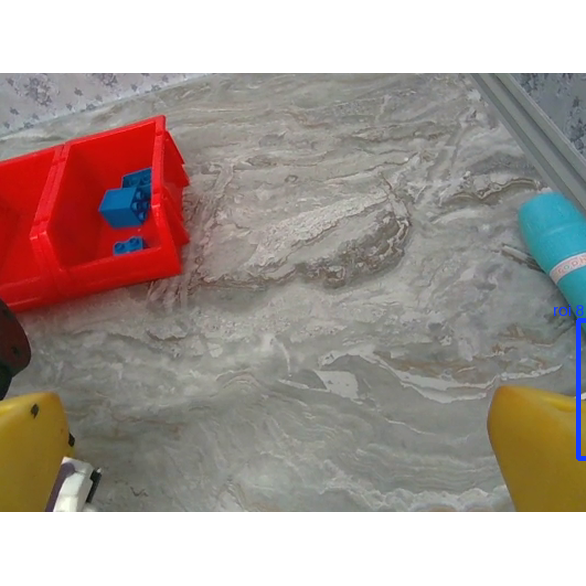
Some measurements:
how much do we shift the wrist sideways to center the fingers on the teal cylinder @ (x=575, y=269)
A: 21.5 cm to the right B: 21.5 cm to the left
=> A
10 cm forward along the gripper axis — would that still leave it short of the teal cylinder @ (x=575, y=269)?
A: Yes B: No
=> A
